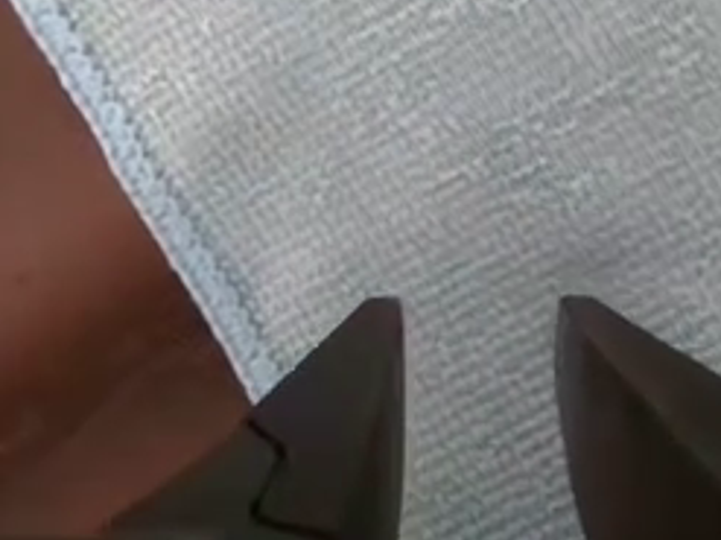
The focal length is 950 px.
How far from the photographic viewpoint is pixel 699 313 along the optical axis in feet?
0.372

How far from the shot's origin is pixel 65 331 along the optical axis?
135 millimetres

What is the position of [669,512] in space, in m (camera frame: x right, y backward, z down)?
(0.024, -0.073, 0.018)

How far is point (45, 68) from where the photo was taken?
0.126m

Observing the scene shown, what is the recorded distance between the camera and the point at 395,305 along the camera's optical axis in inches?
4.06

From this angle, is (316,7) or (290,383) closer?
(290,383)

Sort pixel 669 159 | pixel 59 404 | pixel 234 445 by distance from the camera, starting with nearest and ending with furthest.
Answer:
pixel 234 445 → pixel 669 159 → pixel 59 404

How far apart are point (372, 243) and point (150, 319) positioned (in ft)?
0.112

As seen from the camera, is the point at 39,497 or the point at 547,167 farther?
the point at 39,497

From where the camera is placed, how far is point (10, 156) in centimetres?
13.1

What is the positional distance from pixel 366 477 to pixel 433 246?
0.161 feet

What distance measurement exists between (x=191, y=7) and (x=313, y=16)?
17mm

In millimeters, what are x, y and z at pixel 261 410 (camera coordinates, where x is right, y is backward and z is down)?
(-8, -77, 11)

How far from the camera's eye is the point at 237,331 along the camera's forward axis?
12.4 centimetres

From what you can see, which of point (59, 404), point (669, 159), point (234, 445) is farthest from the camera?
point (59, 404)

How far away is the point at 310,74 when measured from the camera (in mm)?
115

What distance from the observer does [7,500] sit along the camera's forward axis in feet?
0.468

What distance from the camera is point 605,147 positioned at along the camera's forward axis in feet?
0.361

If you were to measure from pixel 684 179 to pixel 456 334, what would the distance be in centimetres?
3.3

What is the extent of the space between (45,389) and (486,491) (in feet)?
0.208

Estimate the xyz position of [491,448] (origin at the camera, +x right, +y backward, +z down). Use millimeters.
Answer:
(17, -122, 22)

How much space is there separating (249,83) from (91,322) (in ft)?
0.136
